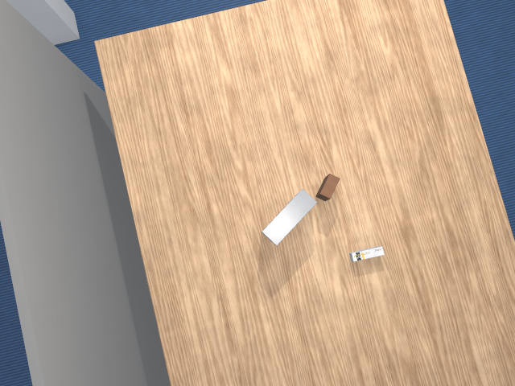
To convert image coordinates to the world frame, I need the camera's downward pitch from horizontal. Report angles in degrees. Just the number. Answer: 85
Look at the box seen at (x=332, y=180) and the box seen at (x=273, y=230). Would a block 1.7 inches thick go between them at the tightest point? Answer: Nope
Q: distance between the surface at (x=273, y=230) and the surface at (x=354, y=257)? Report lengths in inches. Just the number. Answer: 9.3
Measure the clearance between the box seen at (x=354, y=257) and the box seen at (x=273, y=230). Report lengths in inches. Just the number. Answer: 6.2
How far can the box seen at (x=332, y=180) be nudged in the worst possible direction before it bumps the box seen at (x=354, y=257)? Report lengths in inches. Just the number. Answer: 6.0
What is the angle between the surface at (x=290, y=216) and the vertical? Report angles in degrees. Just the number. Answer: 90
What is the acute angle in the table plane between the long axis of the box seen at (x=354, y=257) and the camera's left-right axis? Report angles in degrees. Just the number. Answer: 12
